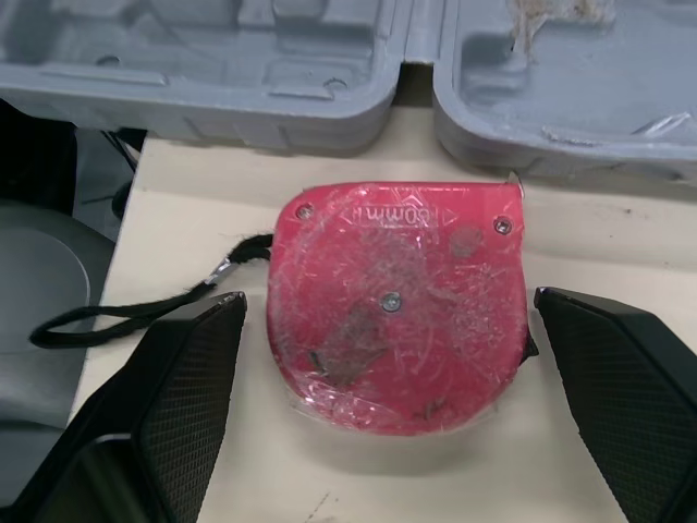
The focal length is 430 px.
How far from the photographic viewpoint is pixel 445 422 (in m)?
0.085

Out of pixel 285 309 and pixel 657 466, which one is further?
pixel 285 309

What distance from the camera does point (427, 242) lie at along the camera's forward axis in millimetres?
90

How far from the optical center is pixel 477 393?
8.7 centimetres

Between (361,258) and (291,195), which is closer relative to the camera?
(361,258)

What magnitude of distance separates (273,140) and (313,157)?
0.012 metres

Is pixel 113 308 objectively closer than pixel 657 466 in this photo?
No

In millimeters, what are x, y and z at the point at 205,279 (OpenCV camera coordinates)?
(-37, 4, 109)

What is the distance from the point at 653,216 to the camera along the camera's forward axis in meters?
0.108

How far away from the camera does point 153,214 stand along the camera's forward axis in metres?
0.115

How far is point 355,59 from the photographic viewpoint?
117mm

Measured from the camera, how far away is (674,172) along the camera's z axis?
9.6 cm

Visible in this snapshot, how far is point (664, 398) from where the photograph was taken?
0.061 m

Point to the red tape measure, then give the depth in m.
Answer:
[396, 304], 0.087 m

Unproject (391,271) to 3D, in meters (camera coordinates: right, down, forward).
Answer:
(0.009, 0.002, 0.089)

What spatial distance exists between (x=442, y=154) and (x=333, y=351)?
6.1 centimetres

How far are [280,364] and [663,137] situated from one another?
0.096m
